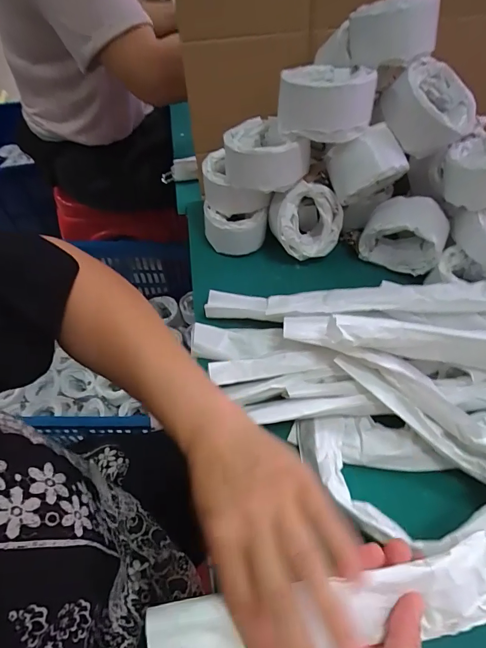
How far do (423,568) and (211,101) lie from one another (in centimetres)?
74.6

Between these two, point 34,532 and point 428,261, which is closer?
point 34,532

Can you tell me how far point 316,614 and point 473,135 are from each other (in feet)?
1.733

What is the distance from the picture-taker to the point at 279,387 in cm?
39.9

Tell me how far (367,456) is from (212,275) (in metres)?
0.324

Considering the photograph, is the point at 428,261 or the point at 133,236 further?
the point at 133,236

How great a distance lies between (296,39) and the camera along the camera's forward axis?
1.770 feet

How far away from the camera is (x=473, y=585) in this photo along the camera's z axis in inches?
9.90

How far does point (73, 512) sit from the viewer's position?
236 mm

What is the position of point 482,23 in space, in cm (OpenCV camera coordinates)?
(35.4, -44.5, 58.0)

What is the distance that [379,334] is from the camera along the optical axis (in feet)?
1.176

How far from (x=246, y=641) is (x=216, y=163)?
496 millimetres

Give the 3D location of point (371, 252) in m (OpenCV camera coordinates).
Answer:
(0.175, -0.098, 0.536)

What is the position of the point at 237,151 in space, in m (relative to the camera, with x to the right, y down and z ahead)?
(-0.006, -0.191, 0.435)

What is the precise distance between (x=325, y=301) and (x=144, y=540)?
0.326m

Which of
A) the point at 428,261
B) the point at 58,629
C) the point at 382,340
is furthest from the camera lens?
the point at 428,261

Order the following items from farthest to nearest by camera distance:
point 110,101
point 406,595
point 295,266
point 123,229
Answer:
point 123,229
point 110,101
point 295,266
point 406,595

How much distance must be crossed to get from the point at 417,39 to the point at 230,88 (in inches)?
13.05

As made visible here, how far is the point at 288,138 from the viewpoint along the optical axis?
43.3 cm

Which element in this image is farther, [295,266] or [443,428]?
[295,266]

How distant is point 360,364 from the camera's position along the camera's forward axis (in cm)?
38.9

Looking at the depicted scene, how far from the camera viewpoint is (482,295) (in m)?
0.425

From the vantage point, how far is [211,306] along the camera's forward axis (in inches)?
18.51
